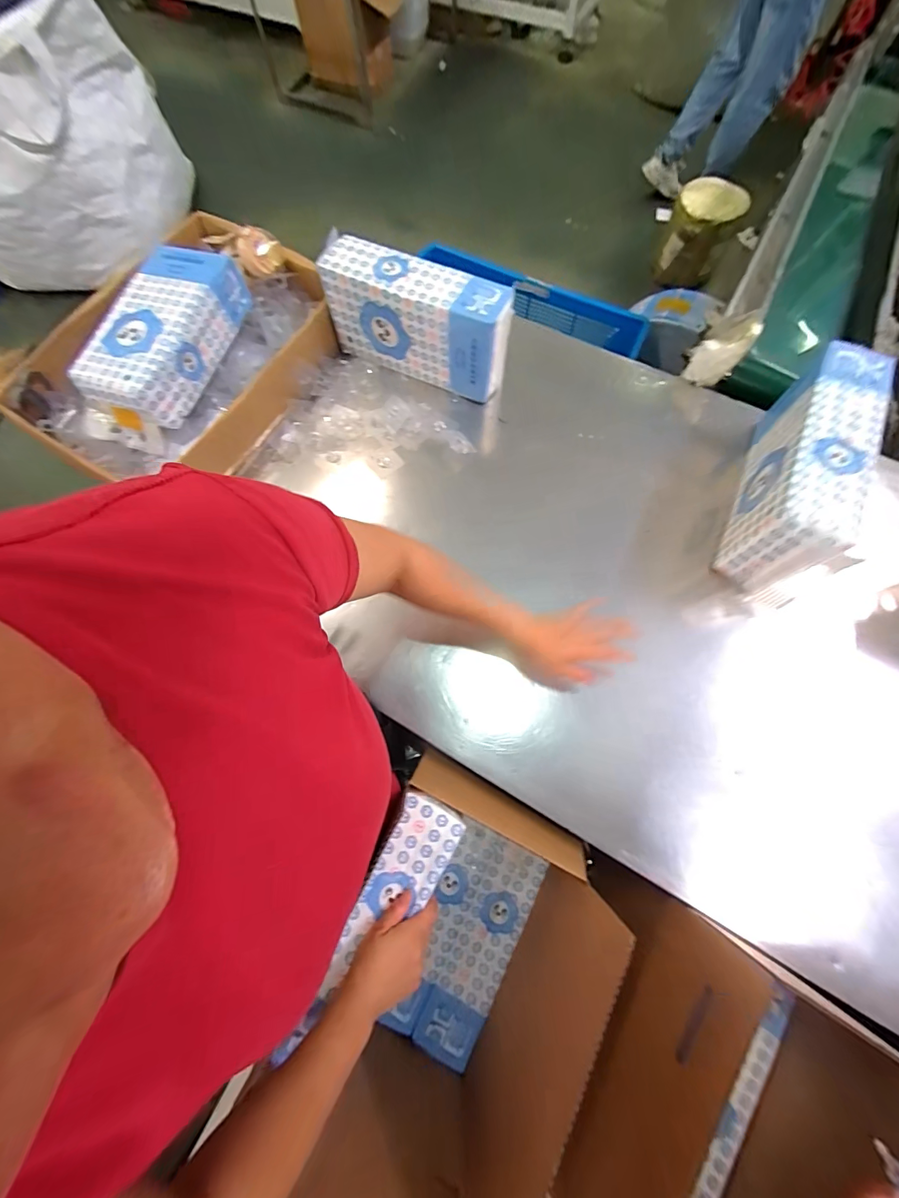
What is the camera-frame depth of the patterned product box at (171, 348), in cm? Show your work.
Edges: (224, 254), (119, 408)
Actual span across the line of sight ≈ 33.0 cm
Apparent span = √((224 − 119)² + (408 − 254)²) = 186 px
Focal length ≈ 410 px
Depth = focal length × actual span ÷ apparent span = 410 × 33.0 ÷ 186 = 72.7 cm
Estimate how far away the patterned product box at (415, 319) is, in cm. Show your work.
Edges: (315, 265), (509, 330)
Actual span across the line of sight ≈ 36.1 cm
Apparent span = √((509 − 315)² + (330 − 265)²) = 205 px
Depth = focal length × actual span ÷ apparent span = 410 × 36.1 ÷ 205 = 72.2 cm
